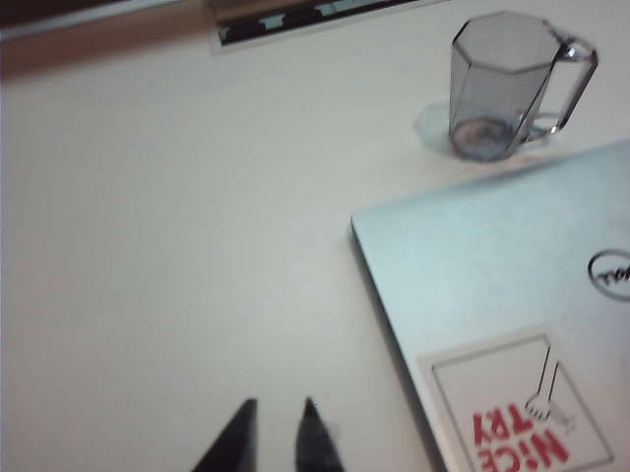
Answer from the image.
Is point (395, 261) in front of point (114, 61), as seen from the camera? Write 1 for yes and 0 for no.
1
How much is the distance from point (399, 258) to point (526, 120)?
6.4 inches
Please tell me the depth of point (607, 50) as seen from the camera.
19.2 inches
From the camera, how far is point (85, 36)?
24.2 inches
